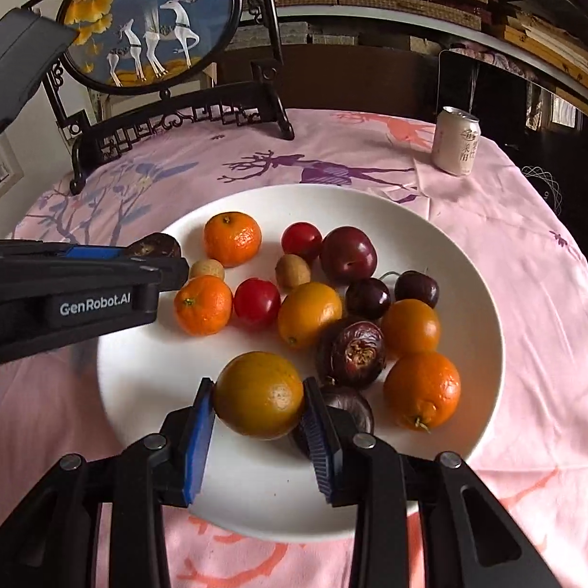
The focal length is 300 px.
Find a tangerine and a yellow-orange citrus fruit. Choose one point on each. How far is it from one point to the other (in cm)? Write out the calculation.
Tangerine: pixel (232, 237), depth ≈ 20.5 cm
Yellow-orange citrus fruit: pixel (259, 393), depth ≈ 10.1 cm
Offset in the image plane ≈ 8.4 cm
Depth offset = 20.5 − 10.1 = 10.4 cm
Total distance = √(offset in the image plane² + depth offset²) = √(8.4² + 10.4²) = 13.4 cm
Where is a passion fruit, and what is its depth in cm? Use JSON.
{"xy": [154, 246], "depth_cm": 17.2}
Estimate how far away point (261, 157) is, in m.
0.357
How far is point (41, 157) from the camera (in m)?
0.935
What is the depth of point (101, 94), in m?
1.031
